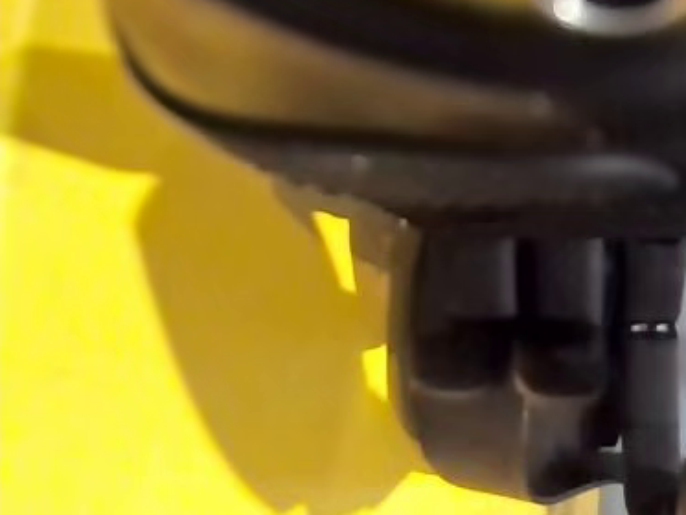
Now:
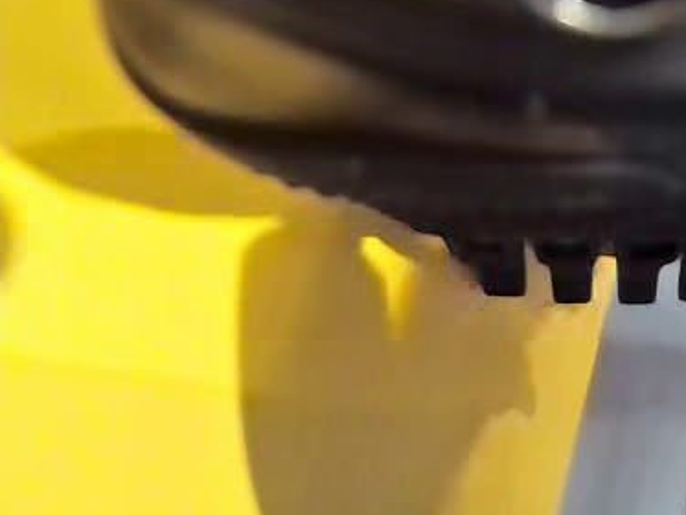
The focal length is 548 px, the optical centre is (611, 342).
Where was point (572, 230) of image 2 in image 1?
on the gripper
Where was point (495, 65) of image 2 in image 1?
on the gripper
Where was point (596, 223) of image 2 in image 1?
on the gripper
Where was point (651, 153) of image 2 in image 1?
on the gripper
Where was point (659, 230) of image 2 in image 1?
on the gripper
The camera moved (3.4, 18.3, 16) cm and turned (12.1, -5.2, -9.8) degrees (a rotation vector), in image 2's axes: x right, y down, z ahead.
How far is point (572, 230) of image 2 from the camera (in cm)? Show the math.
Same point in image 1: it moves with the camera, so can't triangulate
Estimated depth ~ 7.0 cm
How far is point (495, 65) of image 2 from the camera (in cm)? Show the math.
Same point in image 1: it moves with the camera, so can't triangulate
Estimated depth ~ 4.6 cm
